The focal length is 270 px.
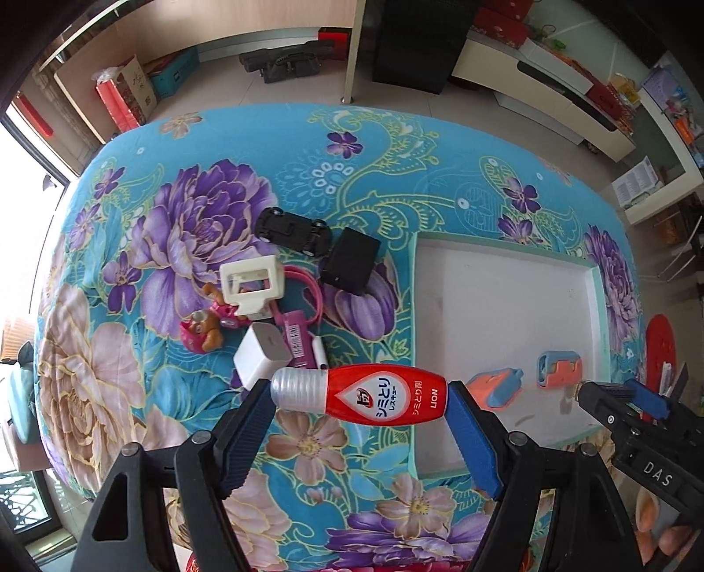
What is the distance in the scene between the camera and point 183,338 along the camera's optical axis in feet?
0.657

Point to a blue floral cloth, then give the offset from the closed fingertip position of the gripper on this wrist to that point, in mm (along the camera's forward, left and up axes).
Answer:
[175,220], offset (118, 209, 138)

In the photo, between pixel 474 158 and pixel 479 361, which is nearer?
pixel 479 361

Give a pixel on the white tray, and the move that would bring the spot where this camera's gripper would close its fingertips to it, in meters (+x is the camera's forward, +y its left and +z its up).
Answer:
[506,308], offset (0.137, -0.165, 0.036)

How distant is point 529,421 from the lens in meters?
0.245

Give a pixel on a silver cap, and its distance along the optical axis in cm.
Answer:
[299,390], 9.7 cm

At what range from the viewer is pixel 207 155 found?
10.48 inches

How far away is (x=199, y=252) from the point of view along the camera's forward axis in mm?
246

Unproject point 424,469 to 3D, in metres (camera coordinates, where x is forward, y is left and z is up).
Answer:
(0.225, -0.066, -0.156)

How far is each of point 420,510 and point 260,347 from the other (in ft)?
0.744

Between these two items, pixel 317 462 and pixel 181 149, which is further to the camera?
pixel 181 149

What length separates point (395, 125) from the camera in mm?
293

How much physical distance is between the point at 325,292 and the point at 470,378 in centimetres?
16.7

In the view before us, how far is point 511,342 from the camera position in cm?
26.0

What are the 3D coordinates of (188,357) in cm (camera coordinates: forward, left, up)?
(22.4, 16.4, -4.7)

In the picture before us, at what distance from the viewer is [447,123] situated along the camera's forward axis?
1.031 feet

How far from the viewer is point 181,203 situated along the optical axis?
25.2cm

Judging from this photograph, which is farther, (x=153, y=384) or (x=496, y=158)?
(x=496, y=158)

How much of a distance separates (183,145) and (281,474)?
1.389 ft

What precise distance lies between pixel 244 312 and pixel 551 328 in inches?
13.24
